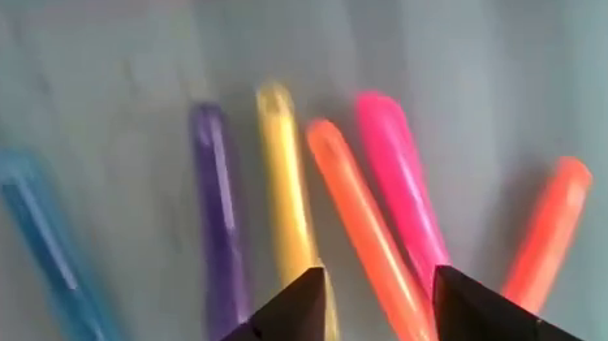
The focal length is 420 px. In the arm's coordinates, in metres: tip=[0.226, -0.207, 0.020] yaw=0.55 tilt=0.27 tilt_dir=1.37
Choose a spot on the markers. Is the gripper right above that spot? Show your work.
Markers: pixel (369, 242)
Where the gripper would land: (366, 259)
Offset right in the image ≈ 0.001 m
Offset up in the image ≈ 0.005 m
Image right, in the arm's axes = (cos(yaw), sin(yaw)) = (cos(0.55), sin(0.55)) = (0.853, 0.523)
Image up, in the arm's axes = (-sin(yaw), cos(yaw)) = (-0.523, 0.853)
Move = offset right × image right + offset up × image up = 0.001 × (0.853, 0.523) + 0.005 × (-0.523, 0.853) = (-0.002, 0.005) m
New position = tip + move = (0.226, -0.207) + (-0.002, 0.005) = (0.224, -0.202) m
Length of the move = √((-0.002)² + 0.005²) = 0.005 m
Lined up (within 0.02 m)? 0.005 < 0.02, so yes
